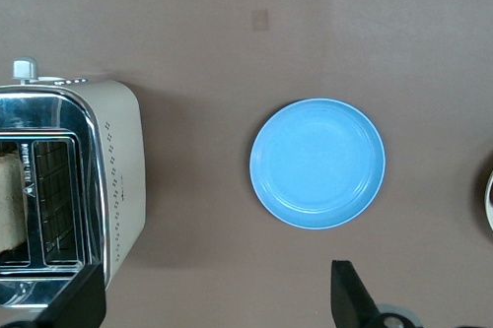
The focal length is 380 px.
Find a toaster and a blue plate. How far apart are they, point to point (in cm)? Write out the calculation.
Toaster: at (74, 132), depth: about 38.8 cm
Blue plate: at (316, 155), depth: about 57.5 cm
Offset across the image: about 28.5 cm
Depth offset = 57.5 - 38.8 = 18.7 cm
Distance = sqrt(offset across the image^2 + depth offset^2) = sqrt(28.5^2 + 18.7^2) = 34.1 cm
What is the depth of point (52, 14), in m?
0.54
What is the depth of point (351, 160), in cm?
57.5
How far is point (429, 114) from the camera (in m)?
0.57
